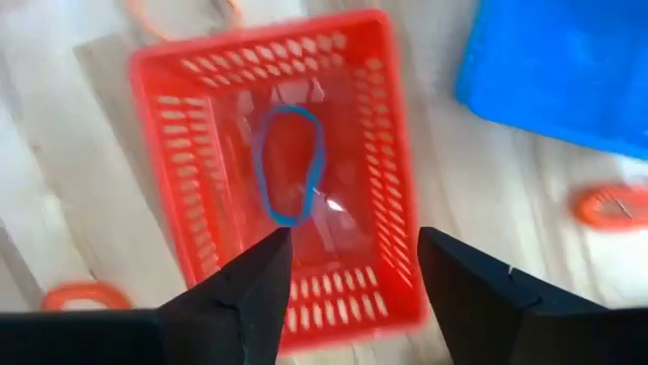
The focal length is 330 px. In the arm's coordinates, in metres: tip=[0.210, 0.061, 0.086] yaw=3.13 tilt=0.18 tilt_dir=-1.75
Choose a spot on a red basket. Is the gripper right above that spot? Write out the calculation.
Red basket: at (162, 152)
Where the gripper would land: (343, 182)
Error right in the image ≈ -0.084 m
Error up in the image ≈ 0.024 m
Image right, in the arm's axes = (cos(yaw), sin(yaw)) = (cos(3.13), sin(3.13)) = (-1.000, 0.012)
Image up, in the arm's axes = (-sin(yaw), cos(yaw)) = (-0.012, -1.000)
Move = error right · image right + error up · image up = -0.084 · (-1.000, 0.012) + 0.024 · (-0.012, -1.000) = (0.084, -0.025) m
Target = tip + move = (0.210, 0.061) + (0.084, -0.025) = (0.294, 0.036) m
Distance to move = √(0.084² + (-0.025)²) = 0.088 m
Lined up (within 0.02 m)? 0.088 ≥ 0.02, so no
